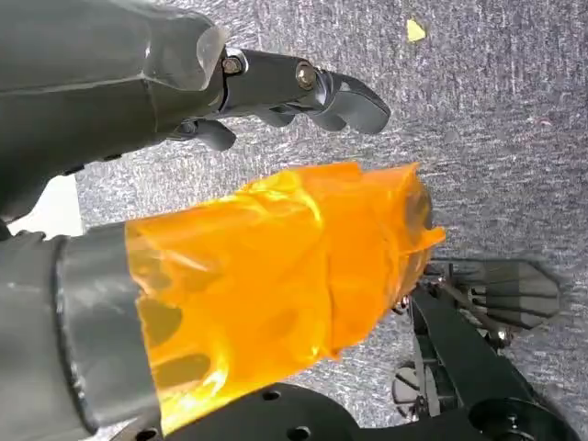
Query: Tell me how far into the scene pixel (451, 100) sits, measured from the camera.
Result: 55.3 centimeters.
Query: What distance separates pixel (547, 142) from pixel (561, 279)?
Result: Somewhere around 17.5 centimeters.
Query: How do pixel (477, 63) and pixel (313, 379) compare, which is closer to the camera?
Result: Pixel (477, 63) is closer to the camera.
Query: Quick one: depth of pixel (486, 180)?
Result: About 54.2 centimeters from the camera.
